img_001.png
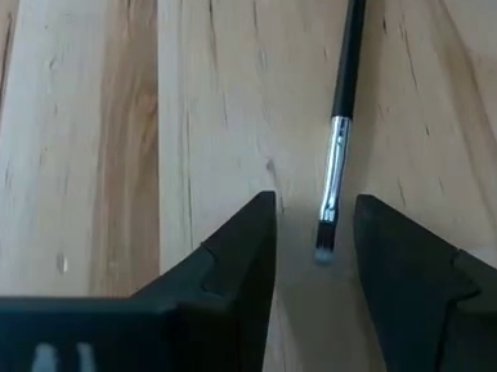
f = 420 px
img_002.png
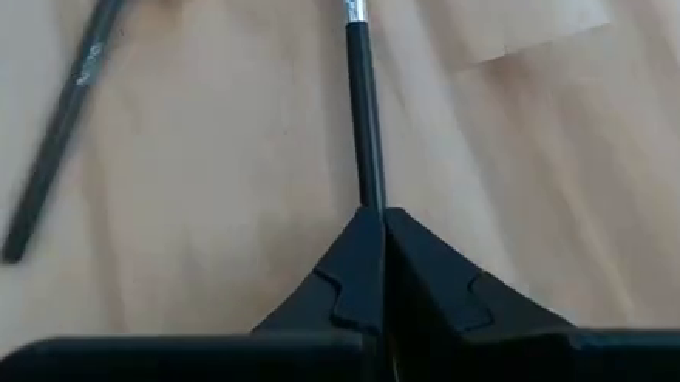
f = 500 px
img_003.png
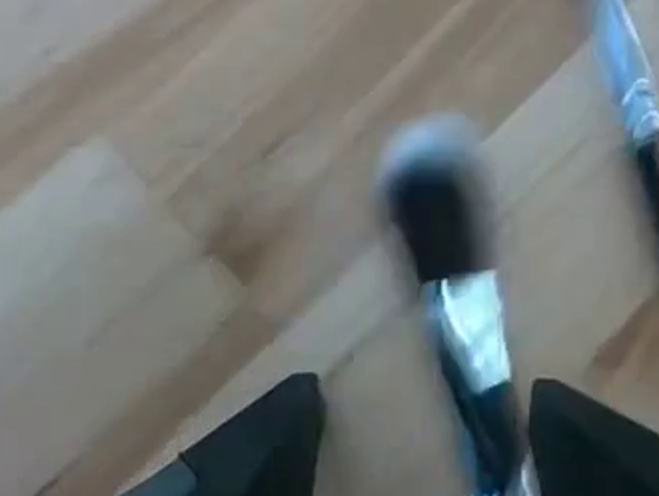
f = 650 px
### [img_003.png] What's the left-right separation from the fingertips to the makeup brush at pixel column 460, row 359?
right: 4 millimetres

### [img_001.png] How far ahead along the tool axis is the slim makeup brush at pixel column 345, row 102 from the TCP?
about 20 millimetres

